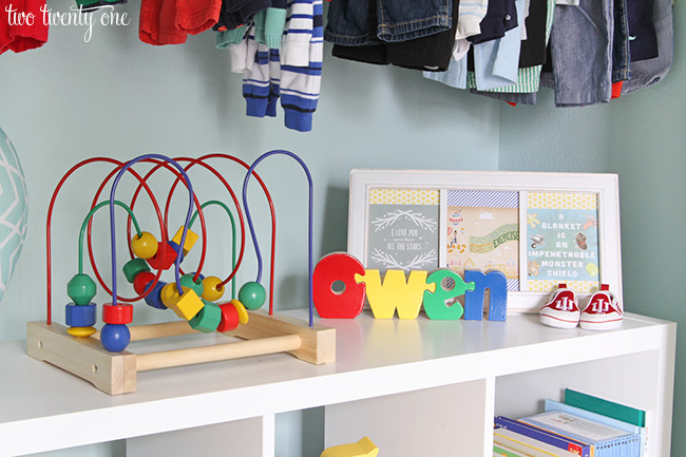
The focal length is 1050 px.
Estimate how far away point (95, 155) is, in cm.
180.2
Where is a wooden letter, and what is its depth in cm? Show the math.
Position in the image: (395, 292)
Opposite edges: (357, 280), (430, 288)
Size in the image = √((430 - 357)² + (288 - 280)²) = 73 px
Physical size ≈ 13.2 cm
Depth = focal length × physical size / size in the image = 1050 × 13.2 / 73 = 189.9 cm
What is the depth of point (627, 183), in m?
2.076
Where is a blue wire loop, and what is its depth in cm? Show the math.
Position in the image: (251, 226)
Opposite edges: (264, 154), (310, 325)
Size in the image = √((310 - 264)² + (325 - 154)²) = 177 px
Physical size ≈ 25.3 cm
Depth = focal length × physical size / size in the image = 1050 × 25.3 / 177 = 150.1 cm
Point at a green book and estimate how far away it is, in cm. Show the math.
Position in the image: (605, 407)
Opposite edges: (565, 395), (645, 420)
Size in the image = √((645 - 565)² + (420 - 395)²) = 84 px
Physical size ≈ 15.4 cm
Depth = focal length × physical size / size in the image = 1050 × 15.4 / 84 = 192.5 cm
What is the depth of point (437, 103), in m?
2.286
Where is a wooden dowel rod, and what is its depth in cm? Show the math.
Position in the image: (216, 351)
Opposite edges: (136, 364), (301, 341)
Size in the image = √((301 - 136)² + (364 - 341)²) = 167 px
Physical size ≈ 23.0 cm
Depth = focal length × physical size / size in the image = 1050 × 23.0 / 167 = 144.6 cm
